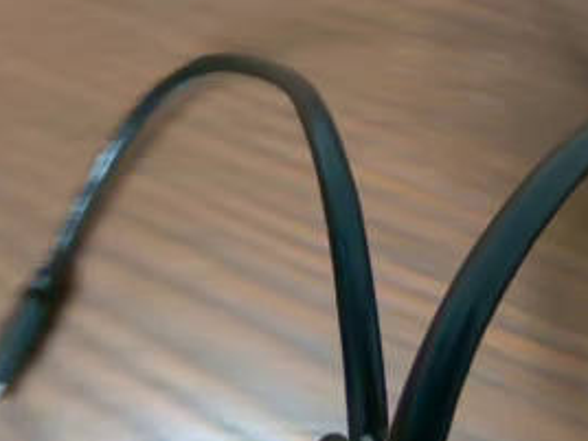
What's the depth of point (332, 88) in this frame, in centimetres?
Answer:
Approximately 20.4cm.
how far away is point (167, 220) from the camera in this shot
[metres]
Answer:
Approximately 0.210m.
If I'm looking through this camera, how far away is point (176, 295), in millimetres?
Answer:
Approximately 207mm.
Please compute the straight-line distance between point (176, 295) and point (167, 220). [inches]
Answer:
Approximately 0.9in.
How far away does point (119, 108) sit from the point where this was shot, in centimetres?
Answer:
Approximately 21.8cm.
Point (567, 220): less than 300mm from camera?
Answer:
Yes.
